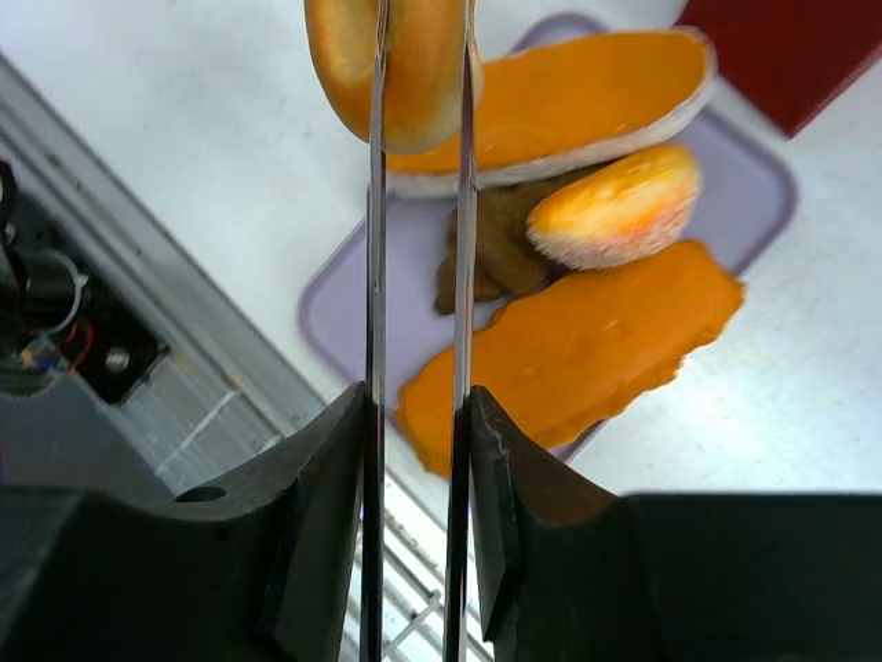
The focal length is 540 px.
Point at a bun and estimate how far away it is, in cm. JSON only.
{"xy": [626, 213], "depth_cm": 28.0}
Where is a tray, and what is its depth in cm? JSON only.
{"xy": [746, 206], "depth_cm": 35.7}
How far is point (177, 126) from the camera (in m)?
0.434
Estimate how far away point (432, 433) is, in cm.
34.1
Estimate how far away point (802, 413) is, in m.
0.350
